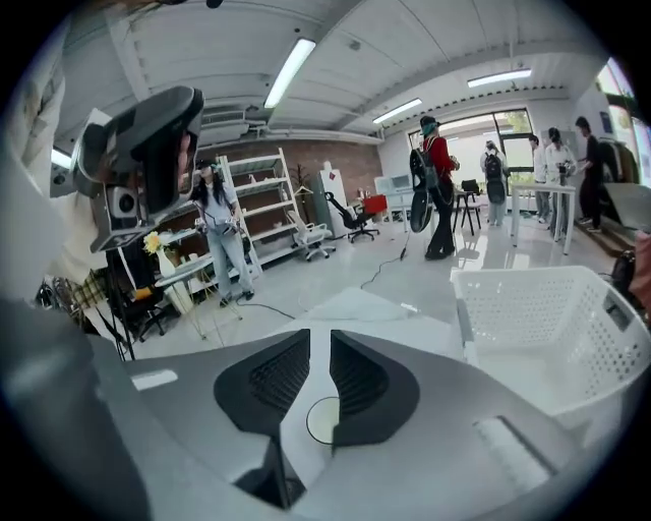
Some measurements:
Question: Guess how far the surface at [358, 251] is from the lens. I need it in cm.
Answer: The surface at [358, 251] sits about 238 cm away.

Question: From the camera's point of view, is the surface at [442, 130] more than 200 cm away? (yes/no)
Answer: Yes.

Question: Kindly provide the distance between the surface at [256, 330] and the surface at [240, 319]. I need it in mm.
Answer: That's roughly 317 mm.

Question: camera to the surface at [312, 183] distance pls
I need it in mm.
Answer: The camera is 3285 mm from the surface at [312, 183].

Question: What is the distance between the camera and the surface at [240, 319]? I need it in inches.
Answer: It's about 54 in away.

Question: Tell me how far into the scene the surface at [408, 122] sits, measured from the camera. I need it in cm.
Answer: Estimated at 335 cm.

